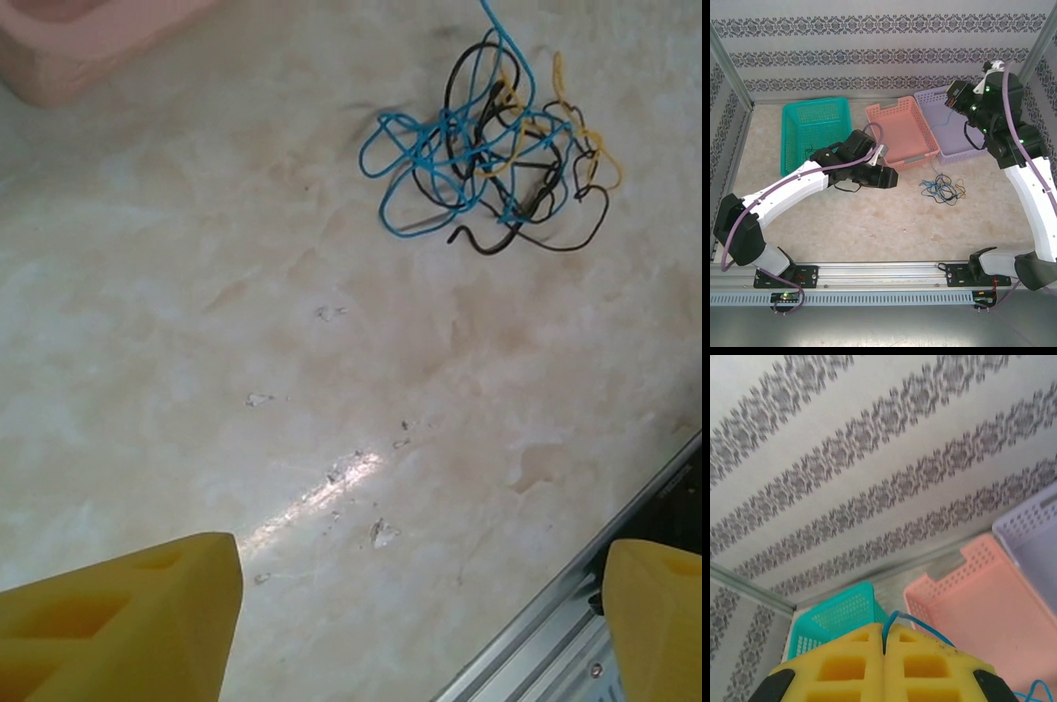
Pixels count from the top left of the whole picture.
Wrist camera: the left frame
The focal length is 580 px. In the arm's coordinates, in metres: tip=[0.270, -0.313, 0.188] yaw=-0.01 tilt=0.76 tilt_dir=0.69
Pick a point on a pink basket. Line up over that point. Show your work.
Pink basket: pixel (65, 44)
Where the gripper would land: (174, 439)
Error right in the picture: about -0.045 m
Error up in the picture: about 0.111 m
Picture right, in the arm's axes = (cos(yaw), sin(yaw)) = (cos(-0.01), sin(-0.01)) = (1.000, -0.010)
Picture up, in the arm's axes = (-sin(yaw), cos(yaw)) = (0.010, 1.000)
Move = error right * picture right + error up * picture up = -0.045 * (1.000, -0.010) + 0.111 * (0.010, 1.000) = (-0.044, 0.111) m
Target = tip + move = (0.270, -0.313) + (-0.044, 0.111) = (0.226, -0.202) m
Distance to move = sqrt((-0.044)^2 + 0.111^2) = 0.119 m
Lined up already (within 0.02 m)? 0.119 >= 0.02, so no
